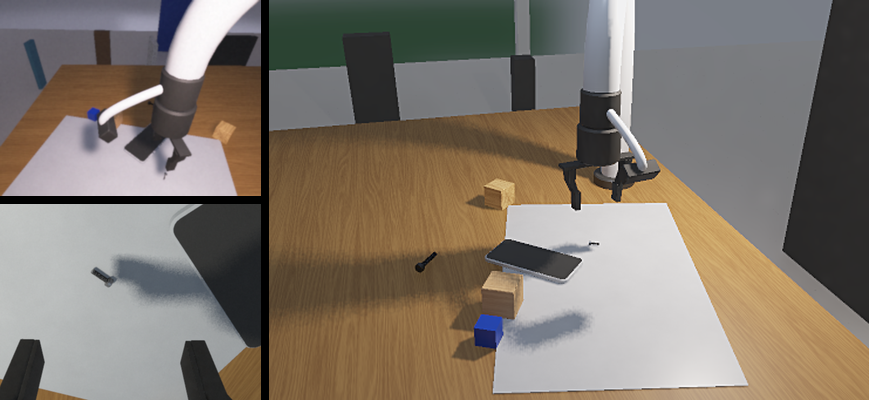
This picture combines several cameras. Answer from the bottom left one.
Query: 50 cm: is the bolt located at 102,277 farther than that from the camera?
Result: no
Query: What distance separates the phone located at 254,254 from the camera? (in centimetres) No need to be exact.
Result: 20 cm
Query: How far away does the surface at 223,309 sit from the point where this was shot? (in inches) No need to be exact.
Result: 9 in
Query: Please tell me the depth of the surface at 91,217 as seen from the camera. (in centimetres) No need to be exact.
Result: 19 cm
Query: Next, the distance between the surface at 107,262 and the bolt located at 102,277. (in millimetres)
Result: 12 mm
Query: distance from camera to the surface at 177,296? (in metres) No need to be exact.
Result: 0.23 m
